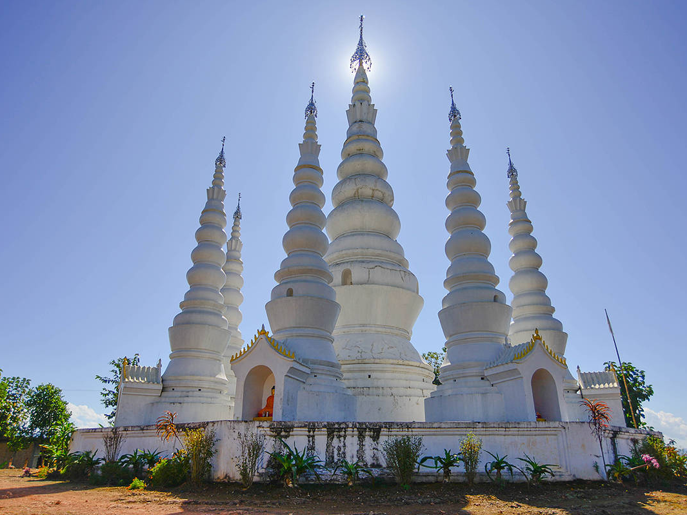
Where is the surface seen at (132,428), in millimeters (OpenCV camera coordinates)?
(-5743, 4654, 13528)

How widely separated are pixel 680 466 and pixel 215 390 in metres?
14.0

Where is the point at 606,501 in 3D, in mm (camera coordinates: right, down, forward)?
(5018, 4647, 9451)

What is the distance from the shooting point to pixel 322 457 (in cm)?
1095

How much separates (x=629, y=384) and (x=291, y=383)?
23.6 metres

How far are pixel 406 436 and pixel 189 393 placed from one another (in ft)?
28.6

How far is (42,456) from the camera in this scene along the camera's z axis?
62.9 feet

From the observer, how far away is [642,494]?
10.3 meters

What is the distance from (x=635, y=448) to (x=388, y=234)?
11.4 meters

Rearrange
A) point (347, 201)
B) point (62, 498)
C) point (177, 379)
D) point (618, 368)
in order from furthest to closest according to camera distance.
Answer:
point (618, 368) > point (347, 201) > point (177, 379) > point (62, 498)

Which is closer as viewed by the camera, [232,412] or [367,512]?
[367,512]

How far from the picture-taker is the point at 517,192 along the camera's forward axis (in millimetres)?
22515

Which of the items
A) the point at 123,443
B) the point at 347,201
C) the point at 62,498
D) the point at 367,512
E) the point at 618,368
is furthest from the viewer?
the point at 618,368

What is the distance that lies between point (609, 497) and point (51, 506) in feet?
33.9

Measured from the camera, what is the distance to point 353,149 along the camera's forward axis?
2192cm

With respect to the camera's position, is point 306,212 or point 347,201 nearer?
point 306,212

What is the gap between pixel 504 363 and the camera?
44.2 feet

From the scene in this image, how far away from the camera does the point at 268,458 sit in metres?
10.6

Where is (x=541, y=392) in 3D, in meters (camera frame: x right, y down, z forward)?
(5.64, 3.85, 14.11)

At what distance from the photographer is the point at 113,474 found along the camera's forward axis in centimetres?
1243

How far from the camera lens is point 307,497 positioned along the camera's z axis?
9.54 metres

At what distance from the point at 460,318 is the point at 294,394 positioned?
5.82 m

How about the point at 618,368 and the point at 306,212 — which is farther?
the point at 618,368
